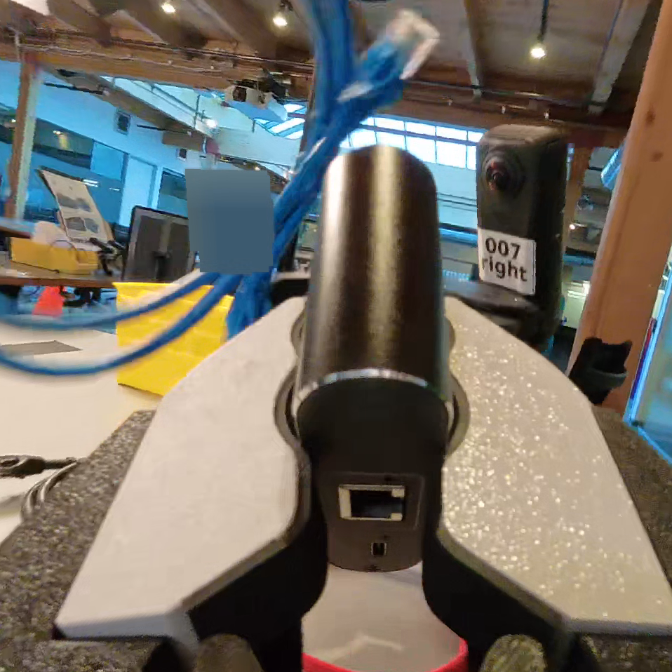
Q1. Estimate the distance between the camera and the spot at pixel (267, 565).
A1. 7 cm

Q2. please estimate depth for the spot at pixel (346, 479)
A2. 9 cm

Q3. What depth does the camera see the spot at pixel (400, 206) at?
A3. 10 cm

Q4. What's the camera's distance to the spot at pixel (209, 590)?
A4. 7 cm

